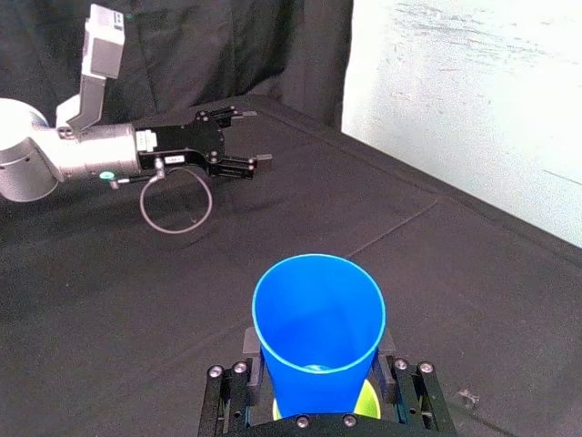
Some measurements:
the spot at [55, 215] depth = 20.0 in
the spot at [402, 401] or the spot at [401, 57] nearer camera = the spot at [402, 401]
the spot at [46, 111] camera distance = 26.9 in
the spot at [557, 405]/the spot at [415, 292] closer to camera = the spot at [557, 405]
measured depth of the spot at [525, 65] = 25.4 in
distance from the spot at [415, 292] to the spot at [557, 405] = 5.9 in
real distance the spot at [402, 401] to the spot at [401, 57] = 34.4 in
